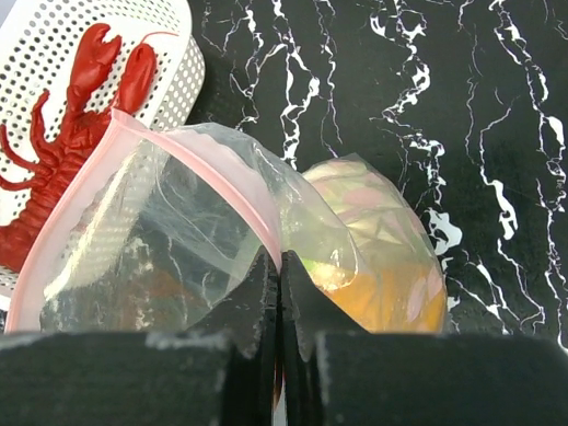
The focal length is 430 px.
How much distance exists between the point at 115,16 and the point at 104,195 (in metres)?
0.43

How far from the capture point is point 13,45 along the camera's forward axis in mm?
477

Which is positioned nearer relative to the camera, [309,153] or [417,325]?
[417,325]

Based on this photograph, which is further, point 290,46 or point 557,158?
point 290,46

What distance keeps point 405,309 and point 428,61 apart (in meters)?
0.26

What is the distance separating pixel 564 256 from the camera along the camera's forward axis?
0.35m

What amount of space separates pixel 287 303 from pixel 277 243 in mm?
39

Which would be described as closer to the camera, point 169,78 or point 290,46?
point 169,78

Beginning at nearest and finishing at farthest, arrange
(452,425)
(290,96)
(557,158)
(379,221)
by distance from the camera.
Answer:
1. (452,425)
2. (379,221)
3. (557,158)
4. (290,96)

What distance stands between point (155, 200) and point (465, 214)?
28.9 cm

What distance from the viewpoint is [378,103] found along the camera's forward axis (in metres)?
0.42

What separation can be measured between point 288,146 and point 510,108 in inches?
8.25

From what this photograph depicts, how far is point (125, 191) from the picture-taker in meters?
0.18

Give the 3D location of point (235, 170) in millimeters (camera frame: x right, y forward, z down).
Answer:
(-16, 146, -15)

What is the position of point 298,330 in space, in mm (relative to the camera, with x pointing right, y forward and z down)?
(3, 80, 22)

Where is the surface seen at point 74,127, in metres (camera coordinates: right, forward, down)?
(-0.231, 0.469, -0.094)

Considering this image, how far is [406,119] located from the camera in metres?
0.41

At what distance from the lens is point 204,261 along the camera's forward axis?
0.615 ft

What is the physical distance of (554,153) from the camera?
36.5cm

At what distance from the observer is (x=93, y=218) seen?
17.9cm

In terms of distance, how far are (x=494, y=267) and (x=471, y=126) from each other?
0.13 meters

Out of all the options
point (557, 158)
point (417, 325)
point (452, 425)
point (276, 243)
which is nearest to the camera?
point (452, 425)

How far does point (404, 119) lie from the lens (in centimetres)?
40.8
